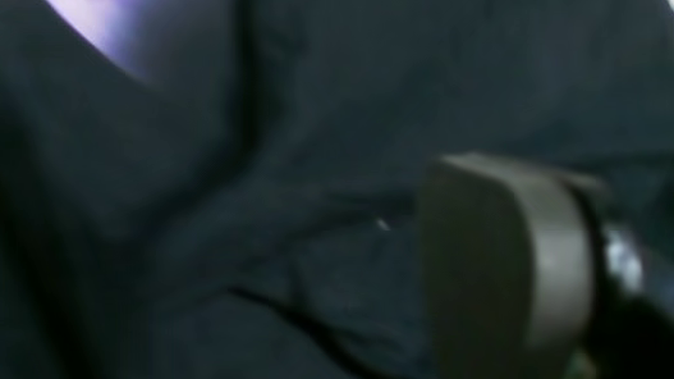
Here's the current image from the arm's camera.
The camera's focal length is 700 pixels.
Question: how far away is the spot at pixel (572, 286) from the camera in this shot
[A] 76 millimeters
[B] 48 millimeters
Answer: [A] 76 millimeters

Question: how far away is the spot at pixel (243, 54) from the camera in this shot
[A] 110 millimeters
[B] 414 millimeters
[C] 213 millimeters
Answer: [C] 213 millimeters

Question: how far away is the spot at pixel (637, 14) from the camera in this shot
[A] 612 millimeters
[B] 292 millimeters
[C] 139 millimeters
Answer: [B] 292 millimeters

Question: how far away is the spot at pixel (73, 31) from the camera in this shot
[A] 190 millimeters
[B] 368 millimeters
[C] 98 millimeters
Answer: [A] 190 millimeters

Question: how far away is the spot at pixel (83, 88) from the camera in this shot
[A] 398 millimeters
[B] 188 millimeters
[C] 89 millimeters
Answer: [B] 188 millimeters

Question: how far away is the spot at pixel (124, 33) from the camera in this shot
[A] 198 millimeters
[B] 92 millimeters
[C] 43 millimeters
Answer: [A] 198 millimeters

